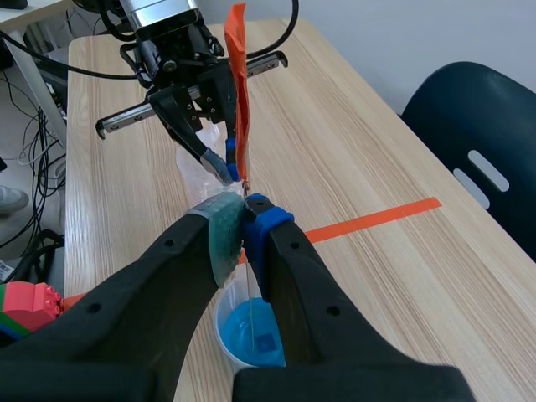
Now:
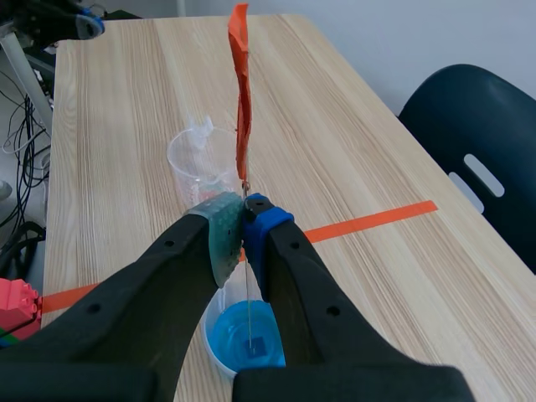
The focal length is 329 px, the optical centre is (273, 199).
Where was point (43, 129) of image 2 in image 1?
[56, 140]
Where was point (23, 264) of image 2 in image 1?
[42, 270]
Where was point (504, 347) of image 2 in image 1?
[509, 338]
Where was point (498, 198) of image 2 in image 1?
[503, 192]
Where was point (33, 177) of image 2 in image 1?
[48, 187]
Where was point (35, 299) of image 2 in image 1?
[57, 301]
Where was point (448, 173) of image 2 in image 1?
[452, 170]
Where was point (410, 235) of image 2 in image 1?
[414, 232]
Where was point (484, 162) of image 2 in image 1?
[488, 158]
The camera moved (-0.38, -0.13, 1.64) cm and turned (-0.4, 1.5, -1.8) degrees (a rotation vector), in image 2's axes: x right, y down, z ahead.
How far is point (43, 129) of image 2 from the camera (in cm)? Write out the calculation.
In image 1: (56, 140)
Lens distortion: small
Corrected for the turn = (56, 140) rotated by (0.4, -1.5, 1.8) degrees = (45, 129)
Parallax in x = 45 - 43 = 2 px, too small to triangulate
Depth by eye ≈ 121.5 cm
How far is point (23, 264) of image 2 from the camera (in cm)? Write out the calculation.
In image 1: (42, 270)
Lens distortion: small
Corrected for the turn = (42, 270) rotated by (0.4, -1.5, 1.8) degrees = (27, 261)
Parallax in x = 27 - 23 = 4 px, too small to triangulate
Depth by eye ≈ 61.7 cm
